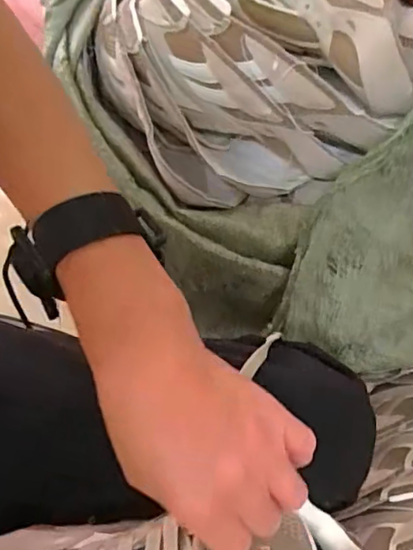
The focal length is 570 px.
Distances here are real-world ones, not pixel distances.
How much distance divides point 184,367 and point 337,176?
296mm

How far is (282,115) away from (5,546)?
0.374 m

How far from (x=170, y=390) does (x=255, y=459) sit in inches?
2.07

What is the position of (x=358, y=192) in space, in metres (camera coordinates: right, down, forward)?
(0.133, -0.071, 0.490)

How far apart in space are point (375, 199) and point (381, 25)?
0.138 m

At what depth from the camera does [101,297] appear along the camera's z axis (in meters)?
0.253

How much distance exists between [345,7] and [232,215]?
7.80 inches

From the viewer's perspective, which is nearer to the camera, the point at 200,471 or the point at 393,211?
the point at 200,471

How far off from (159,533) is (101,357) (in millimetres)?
114

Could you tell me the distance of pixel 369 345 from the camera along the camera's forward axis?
0.558 m

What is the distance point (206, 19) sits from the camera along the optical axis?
0.487 meters

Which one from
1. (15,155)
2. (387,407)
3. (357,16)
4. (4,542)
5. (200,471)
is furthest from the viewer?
(387,407)

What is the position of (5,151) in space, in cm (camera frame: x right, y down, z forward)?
(-9.0, -5.5, 27.4)

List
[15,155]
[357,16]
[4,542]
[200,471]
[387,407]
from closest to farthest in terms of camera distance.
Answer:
[200,471] → [15,155] → [4,542] → [357,16] → [387,407]

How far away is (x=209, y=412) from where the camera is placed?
251mm

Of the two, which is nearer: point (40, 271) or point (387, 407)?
point (40, 271)

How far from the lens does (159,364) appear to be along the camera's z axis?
251 millimetres

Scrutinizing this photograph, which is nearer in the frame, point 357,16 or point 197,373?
point 197,373

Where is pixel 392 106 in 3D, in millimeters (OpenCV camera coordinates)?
(164, -146, 494)

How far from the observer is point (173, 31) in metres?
0.501

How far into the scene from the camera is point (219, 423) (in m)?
0.252

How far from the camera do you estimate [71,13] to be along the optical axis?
586mm

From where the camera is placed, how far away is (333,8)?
19.00 inches
